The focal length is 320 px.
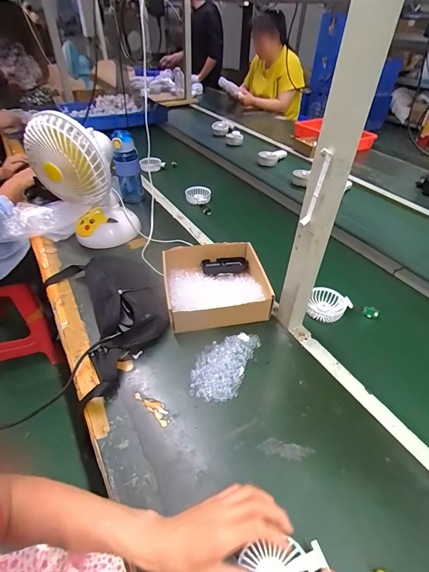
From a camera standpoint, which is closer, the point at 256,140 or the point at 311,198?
the point at 311,198

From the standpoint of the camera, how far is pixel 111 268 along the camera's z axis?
683 mm

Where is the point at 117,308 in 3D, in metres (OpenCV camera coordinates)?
(-0.186, 0.044, 0.610)

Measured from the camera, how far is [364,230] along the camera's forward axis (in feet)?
3.44

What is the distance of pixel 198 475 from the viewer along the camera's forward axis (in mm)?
455

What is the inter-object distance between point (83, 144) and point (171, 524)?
69.9cm

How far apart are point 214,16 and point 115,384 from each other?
8.728ft

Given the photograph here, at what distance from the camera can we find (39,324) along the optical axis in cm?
127.1

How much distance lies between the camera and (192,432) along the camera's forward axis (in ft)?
1.62

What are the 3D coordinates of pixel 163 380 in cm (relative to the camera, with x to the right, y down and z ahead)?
(-9.0, 16.6, 56.0)

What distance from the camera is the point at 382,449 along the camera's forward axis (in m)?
0.48

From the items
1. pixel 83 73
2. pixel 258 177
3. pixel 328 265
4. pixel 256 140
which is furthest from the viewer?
pixel 83 73

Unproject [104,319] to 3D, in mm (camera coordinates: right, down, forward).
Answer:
(-210, 64, 606)

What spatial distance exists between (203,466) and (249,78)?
7.653 ft

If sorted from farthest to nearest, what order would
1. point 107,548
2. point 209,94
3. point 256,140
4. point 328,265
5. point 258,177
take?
point 209,94 > point 256,140 > point 258,177 > point 328,265 > point 107,548

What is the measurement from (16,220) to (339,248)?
925mm

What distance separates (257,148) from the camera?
1.56 meters

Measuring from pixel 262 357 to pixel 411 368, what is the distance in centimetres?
34.8

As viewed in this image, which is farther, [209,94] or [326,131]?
[209,94]

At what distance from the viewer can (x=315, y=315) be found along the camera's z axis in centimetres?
70.7

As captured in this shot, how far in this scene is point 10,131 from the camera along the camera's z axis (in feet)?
4.90

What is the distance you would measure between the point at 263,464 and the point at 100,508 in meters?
0.23

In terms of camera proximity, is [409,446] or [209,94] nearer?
[409,446]
